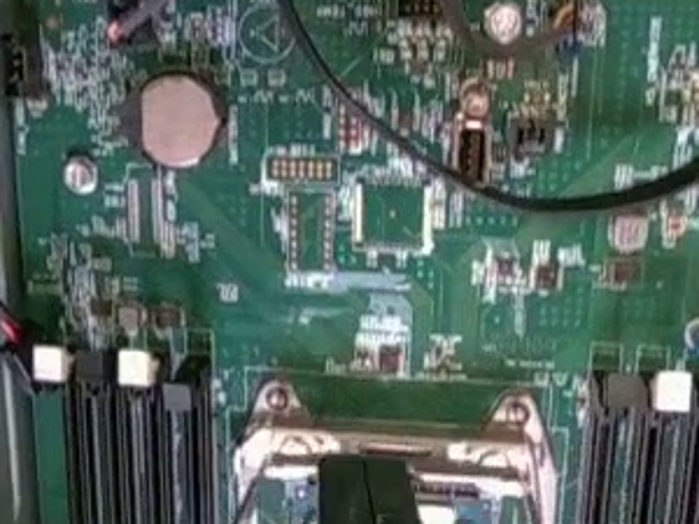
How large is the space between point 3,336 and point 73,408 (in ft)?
0.08

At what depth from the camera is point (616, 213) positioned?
0.20 m

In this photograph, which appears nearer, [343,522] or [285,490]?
[343,522]

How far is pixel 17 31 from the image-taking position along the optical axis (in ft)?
0.65

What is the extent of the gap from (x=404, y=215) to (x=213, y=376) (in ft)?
0.20

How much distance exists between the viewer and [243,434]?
0.23 meters

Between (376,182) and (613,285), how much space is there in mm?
58

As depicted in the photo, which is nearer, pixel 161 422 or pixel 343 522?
pixel 343 522

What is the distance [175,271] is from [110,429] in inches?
1.72

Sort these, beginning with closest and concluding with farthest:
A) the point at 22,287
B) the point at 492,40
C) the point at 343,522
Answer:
the point at 343,522 → the point at 492,40 → the point at 22,287

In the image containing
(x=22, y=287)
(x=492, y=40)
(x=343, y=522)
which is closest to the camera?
(x=343, y=522)

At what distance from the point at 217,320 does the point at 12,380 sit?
0.05 metres

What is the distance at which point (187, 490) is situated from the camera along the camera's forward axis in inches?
9.05

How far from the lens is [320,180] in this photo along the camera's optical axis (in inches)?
8.21

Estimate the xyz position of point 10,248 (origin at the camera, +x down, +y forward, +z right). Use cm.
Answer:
(-0.3, 21.7, -8.2)

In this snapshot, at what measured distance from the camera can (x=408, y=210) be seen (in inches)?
8.22

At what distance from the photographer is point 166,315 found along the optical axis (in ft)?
0.72

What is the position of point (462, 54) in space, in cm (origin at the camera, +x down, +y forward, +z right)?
(-4.5, 19.9, 2.4)

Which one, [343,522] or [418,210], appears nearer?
[343,522]

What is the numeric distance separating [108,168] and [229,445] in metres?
0.07

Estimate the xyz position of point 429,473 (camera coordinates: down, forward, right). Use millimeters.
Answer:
(50, 219, 19)

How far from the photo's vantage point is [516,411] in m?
0.22

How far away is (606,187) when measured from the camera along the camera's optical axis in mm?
204
